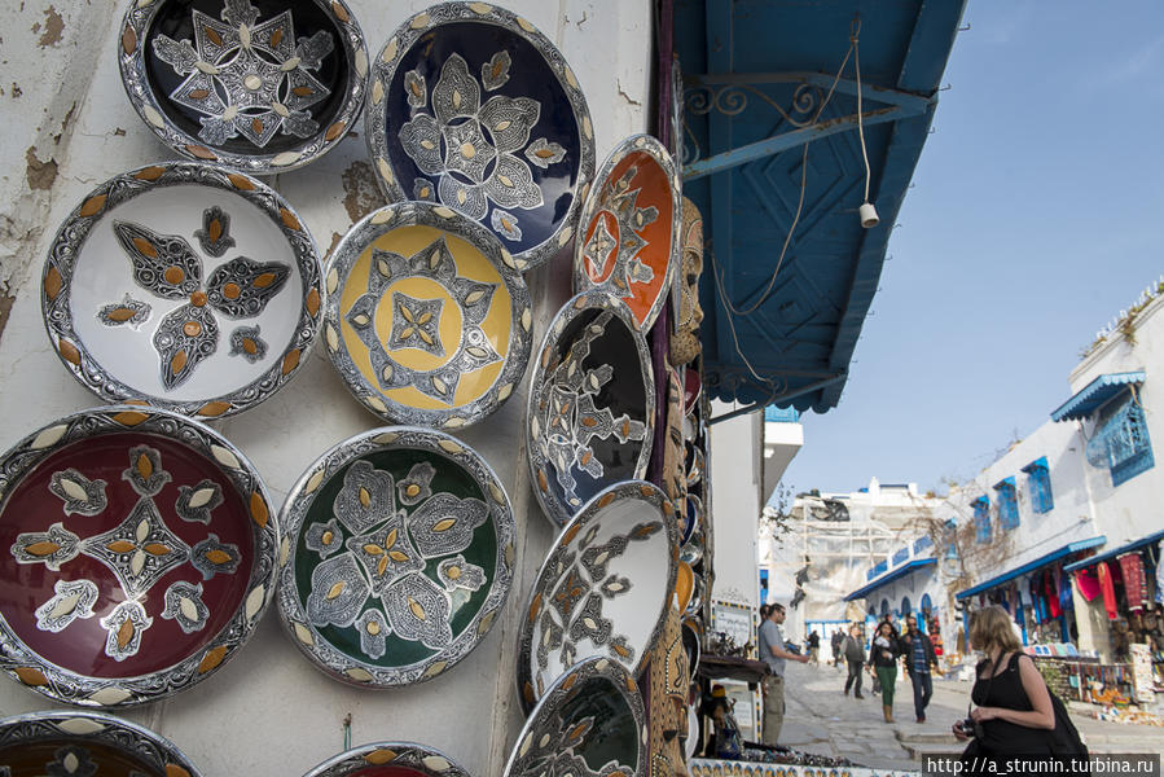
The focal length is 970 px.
(1) Seen from the camera, which is farther off, the tourist walking located at [1013, 701] or the point at [84, 139]?
Solution: The tourist walking located at [1013, 701].
(2) does the point at [277, 365] sit further than 4 feet away from the lens
Solution: Yes.
(3) In the actual world, the point at [831, 202] is how far from the tourist walking located at [1013, 701]?
Solution: 9.8 feet.
(4) How far is the point at [247, 566] from where the picture was taken?
Solution: 8.0 feet.
